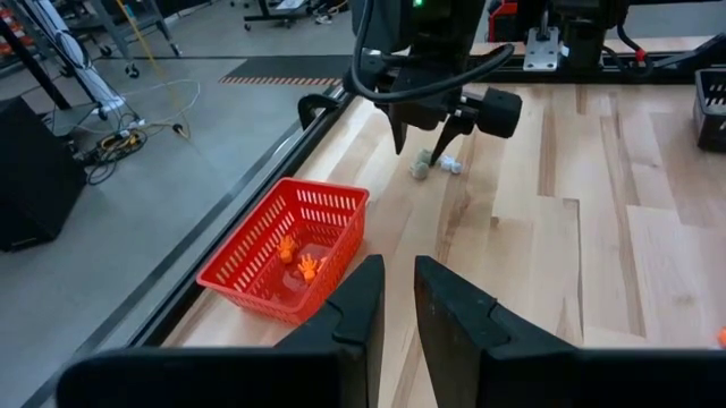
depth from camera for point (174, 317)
36 cm

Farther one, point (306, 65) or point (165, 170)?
point (306, 65)

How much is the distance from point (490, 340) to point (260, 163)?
219 cm

